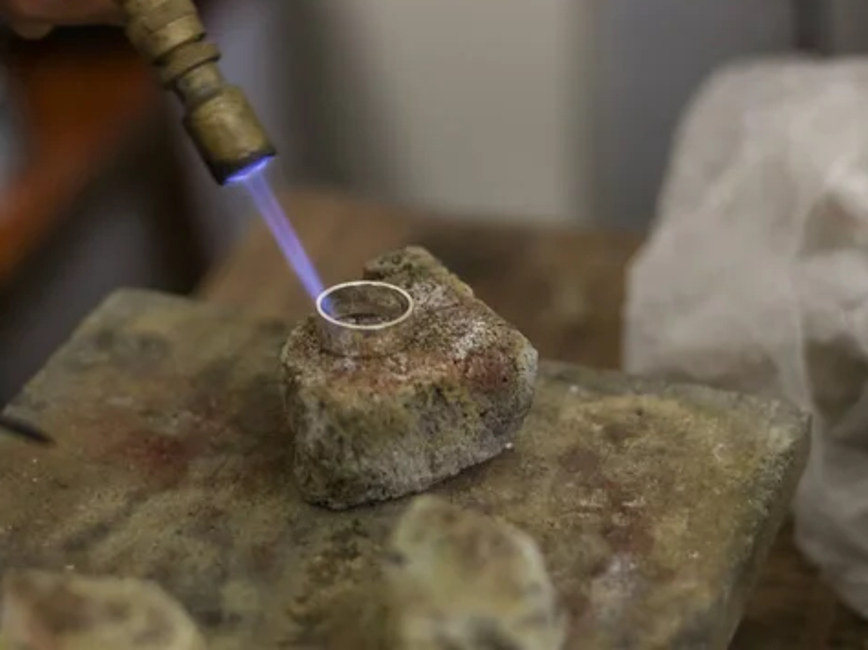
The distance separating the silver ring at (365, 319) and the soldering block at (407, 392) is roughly 3 cm.
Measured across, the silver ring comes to 2 cm.
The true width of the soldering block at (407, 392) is 5 cm.
